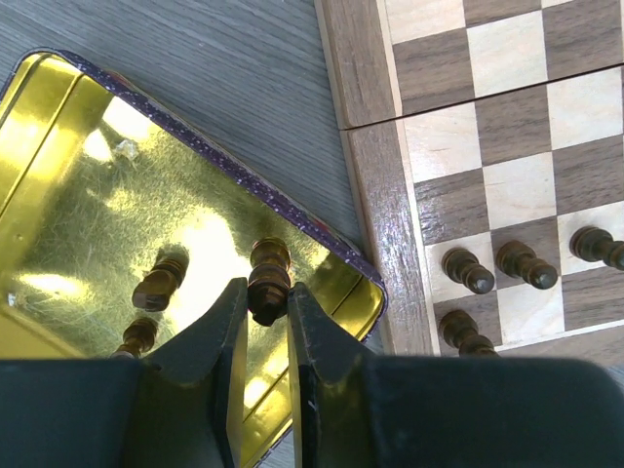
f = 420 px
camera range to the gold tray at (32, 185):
7.7 in
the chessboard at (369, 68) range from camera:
7.0 in
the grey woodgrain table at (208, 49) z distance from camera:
7.6 in
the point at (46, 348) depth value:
8.5 in
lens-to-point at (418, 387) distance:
1.3 in
